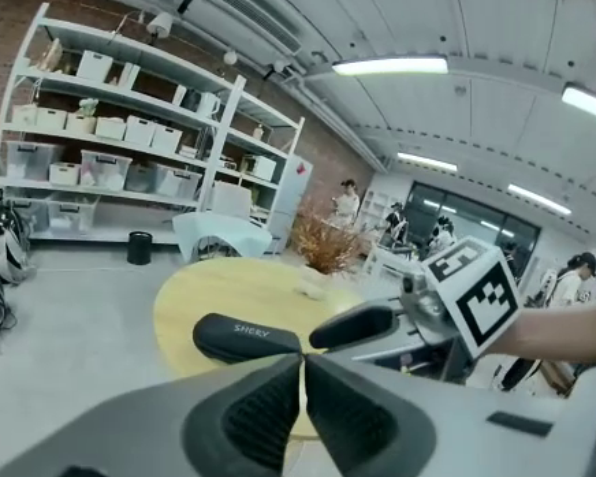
By what amount is the spot at (178, 217) deeper than the spot at (145, 366)?
a. 0.468 m
b. 0.975 m
c. 2.033 m
a
What's the depth of the spot at (343, 239) in this frame?
a. 0.058 m
b. 0.502 m
c. 0.119 m
d. 0.244 m
b
How far back from the lens is the spot at (261, 278)?
a. 0.579 m
b. 0.358 m
a
If you stretched a string from the spot at (145, 366) straight to the spot at (178, 217), how long would it be?
a. 3.644 m
b. 1.822 m
c. 0.911 m
c
How far is the spot at (224, 274) beyond the spot at (161, 341) as seen from the camera?
a. 0.273 m
b. 0.155 m
a
